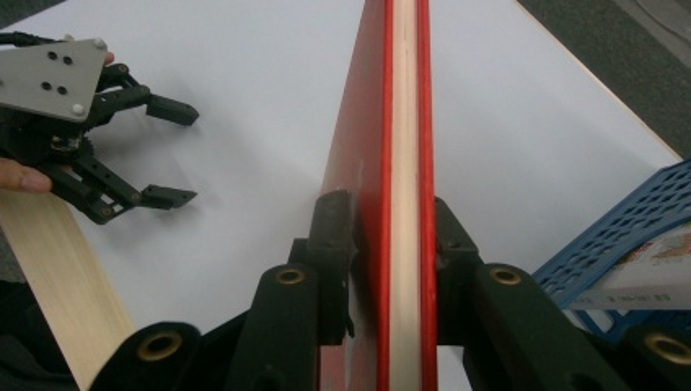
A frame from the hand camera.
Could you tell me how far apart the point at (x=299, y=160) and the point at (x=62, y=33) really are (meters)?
0.286

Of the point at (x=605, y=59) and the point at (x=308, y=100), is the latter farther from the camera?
no

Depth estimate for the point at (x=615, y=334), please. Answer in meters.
0.296

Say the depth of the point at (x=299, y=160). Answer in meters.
0.334

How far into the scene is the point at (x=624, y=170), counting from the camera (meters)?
0.348

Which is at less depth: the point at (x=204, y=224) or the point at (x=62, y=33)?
point at (x=204, y=224)

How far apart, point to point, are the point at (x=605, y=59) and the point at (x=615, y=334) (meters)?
1.294

